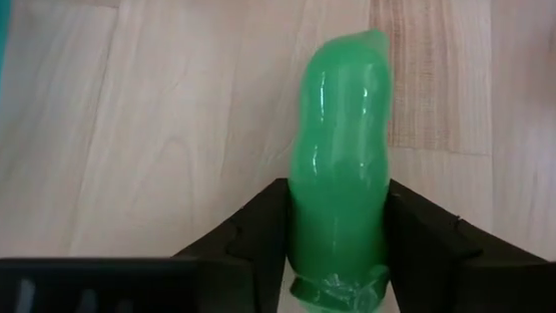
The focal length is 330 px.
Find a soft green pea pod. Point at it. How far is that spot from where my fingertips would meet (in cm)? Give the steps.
Where the fingertips would meet: pixel (324, 193), depth ≈ 11.0 cm
Soft green pea pod: pixel (339, 152), depth ≈ 8.2 cm
Forward = object depth - fingertip depth = 8.2 - 11.0 = -2.8 cm
Right of the fingertips ≈ 0.1 cm
Down from the fingertips ≈ -1.5 cm
Total distance = √(forward² + right² + down²) = √((-2.8)² + 0.1² + (-1.5)²) = 3.2 cm
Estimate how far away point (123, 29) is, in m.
0.111
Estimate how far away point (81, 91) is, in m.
0.107
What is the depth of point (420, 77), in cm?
11.1
